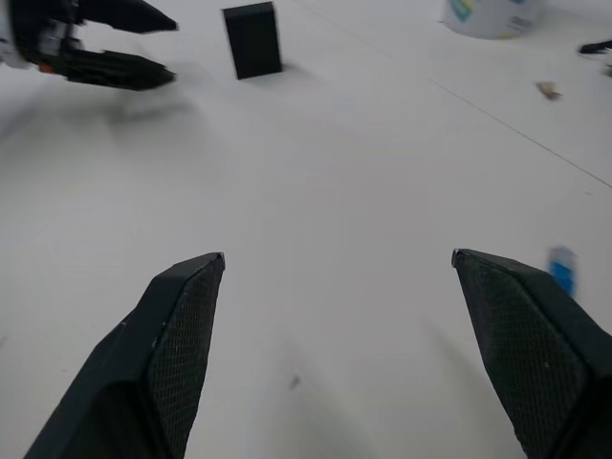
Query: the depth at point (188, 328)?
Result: roughly 2.9 in
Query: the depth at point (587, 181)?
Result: roughly 9.3 in
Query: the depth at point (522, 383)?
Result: roughly 2.8 in
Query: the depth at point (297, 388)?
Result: roughly 6.0 in
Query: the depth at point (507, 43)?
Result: roughly 14.0 in
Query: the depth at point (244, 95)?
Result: roughly 12.7 in
